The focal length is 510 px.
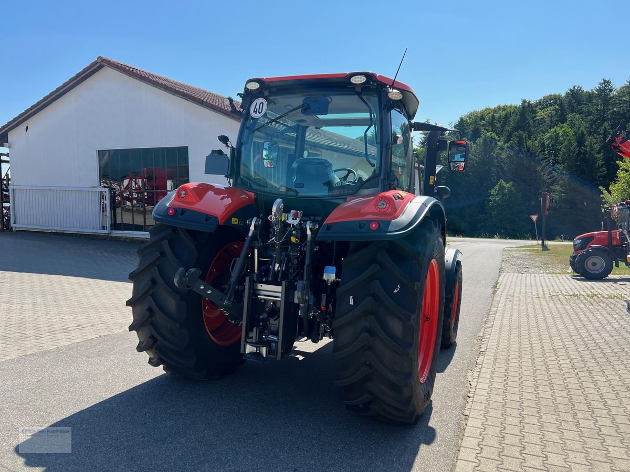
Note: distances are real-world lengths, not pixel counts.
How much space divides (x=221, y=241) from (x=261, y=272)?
1.80 ft

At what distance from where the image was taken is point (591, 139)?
62219mm

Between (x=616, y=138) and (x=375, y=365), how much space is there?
507 inches

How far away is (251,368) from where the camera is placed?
15.2 ft

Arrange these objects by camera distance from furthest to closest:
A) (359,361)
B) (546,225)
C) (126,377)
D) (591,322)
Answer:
(546,225) > (591,322) > (126,377) > (359,361)

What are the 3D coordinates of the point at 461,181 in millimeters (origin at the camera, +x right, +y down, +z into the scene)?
(20460, -7677, 70750)

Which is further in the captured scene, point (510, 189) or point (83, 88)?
point (510, 189)

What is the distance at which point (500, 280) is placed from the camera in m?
12.4

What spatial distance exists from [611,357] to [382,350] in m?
3.73

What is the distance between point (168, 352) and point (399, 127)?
2.60 metres

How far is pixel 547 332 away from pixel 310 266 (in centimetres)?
468

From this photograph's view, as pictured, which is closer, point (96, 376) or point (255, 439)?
point (255, 439)

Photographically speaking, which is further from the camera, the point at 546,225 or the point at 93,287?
the point at 546,225

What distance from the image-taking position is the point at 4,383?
4121 mm

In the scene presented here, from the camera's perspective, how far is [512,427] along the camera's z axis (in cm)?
365

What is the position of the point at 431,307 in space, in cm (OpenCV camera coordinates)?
(96, 59, 419)

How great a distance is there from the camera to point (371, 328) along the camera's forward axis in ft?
10.3

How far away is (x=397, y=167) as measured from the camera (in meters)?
4.17

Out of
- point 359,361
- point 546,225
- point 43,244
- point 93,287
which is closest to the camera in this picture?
point 359,361

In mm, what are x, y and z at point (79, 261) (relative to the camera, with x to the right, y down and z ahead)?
(-5535, 597, 11859)

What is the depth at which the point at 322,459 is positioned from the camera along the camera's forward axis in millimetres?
3018

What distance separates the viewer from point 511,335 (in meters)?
6.52

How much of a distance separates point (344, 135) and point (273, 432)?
2.32m
